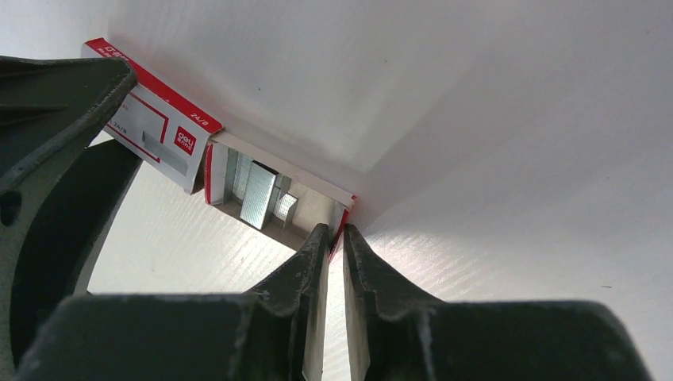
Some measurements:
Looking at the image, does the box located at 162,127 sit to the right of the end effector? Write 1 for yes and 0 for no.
0

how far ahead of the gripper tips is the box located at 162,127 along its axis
roughly 3.4 cm

